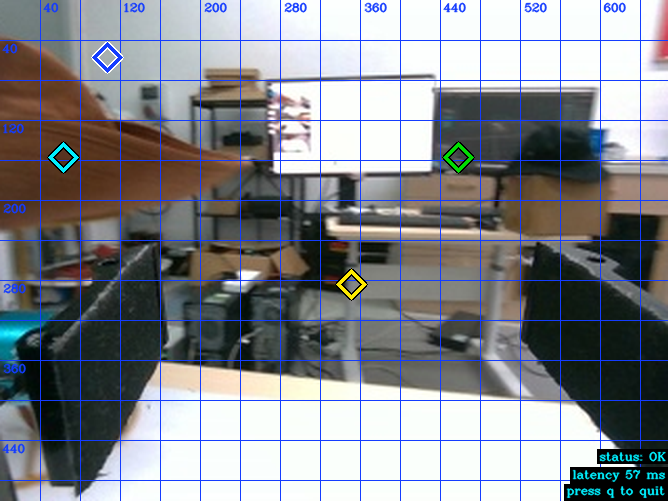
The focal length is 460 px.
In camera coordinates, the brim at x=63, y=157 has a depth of 21 centimetres.
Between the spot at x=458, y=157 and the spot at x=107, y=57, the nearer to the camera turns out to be the spot at x=458, y=157.
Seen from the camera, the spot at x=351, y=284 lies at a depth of 190 centimetres.
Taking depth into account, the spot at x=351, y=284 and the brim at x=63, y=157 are 171 centimetres apart.
